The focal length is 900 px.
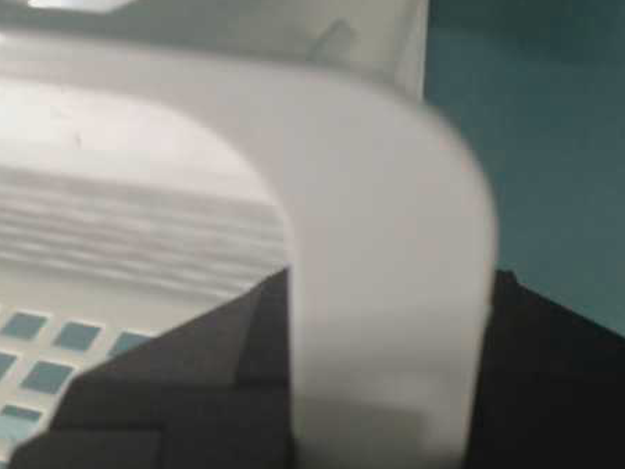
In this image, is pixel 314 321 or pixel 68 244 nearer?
pixel 314 321

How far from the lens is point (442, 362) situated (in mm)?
87

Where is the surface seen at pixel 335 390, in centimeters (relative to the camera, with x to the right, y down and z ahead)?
(0.2, 1.6, 8.9)

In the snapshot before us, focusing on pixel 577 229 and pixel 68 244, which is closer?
pixel 577 229

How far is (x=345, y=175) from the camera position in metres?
0.079

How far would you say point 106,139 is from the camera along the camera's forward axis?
0.732ft

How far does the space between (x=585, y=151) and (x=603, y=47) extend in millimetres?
23

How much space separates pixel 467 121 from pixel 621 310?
0.060 meters

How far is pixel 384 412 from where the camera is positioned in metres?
0.090

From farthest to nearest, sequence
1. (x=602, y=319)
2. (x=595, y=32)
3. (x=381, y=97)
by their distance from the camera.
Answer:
(x=602, y=319), (x=595, y=32), (x=381, y=97)

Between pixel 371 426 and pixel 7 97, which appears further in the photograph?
pixel 7 97

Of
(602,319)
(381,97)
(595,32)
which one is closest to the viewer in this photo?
(381,97)

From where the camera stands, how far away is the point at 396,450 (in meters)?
0.091

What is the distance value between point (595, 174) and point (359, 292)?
0.126 meters

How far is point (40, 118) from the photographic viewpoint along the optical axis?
0.737 ft

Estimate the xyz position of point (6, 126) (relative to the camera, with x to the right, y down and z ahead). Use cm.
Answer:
(-7.6, -2.7, 22.9)

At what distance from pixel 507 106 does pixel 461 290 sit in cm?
11.8

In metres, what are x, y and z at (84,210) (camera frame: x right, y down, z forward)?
(-0.059, -0.006, 0.237)

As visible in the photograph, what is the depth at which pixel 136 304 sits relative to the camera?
24.2 centimetres

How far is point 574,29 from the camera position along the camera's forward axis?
0.180m

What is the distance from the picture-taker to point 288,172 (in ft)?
0.260

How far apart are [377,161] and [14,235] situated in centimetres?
19.1
